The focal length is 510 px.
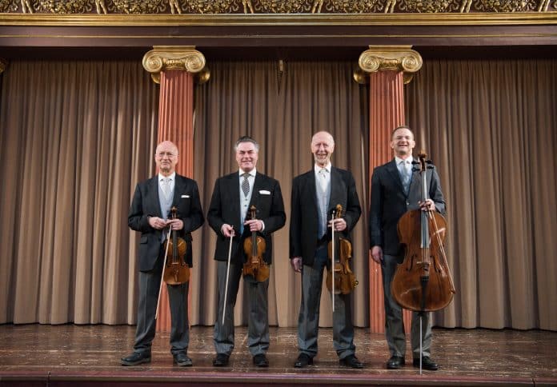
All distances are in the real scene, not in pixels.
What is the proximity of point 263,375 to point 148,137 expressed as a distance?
147 inches

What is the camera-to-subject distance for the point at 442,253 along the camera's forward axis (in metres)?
2.99

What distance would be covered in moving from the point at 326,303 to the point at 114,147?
10.00 ft

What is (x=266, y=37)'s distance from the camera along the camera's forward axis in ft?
17.9

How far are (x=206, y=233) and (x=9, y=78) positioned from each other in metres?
3.07

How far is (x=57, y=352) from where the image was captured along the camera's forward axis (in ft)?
12.9

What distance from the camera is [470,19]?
538 cm

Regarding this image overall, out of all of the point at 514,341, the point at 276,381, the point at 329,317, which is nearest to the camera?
the point at 276,381

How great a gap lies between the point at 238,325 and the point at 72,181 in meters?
2.53

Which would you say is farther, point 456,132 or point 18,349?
point 456,132

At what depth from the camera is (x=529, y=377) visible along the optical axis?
9.96ft

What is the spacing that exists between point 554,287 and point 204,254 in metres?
3.90

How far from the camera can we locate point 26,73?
611 centimetres

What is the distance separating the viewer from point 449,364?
138 inches

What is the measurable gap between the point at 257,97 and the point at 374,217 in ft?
9.99

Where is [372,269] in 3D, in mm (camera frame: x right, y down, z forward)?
(986, 793, 5297)

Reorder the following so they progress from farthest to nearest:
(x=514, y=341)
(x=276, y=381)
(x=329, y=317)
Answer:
1. (x=329, y=317)
2. (x=514, y=341)
3. (x=276, y=381)

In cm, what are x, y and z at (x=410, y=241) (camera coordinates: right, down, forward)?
(79, 29, 303)

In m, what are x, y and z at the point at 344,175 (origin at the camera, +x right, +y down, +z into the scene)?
(0.46, -0.13, 3.55)

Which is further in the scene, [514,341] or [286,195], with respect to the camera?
[286,195]

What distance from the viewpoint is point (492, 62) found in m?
5.95

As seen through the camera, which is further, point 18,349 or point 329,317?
point 329,317

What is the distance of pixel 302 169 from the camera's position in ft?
19.2
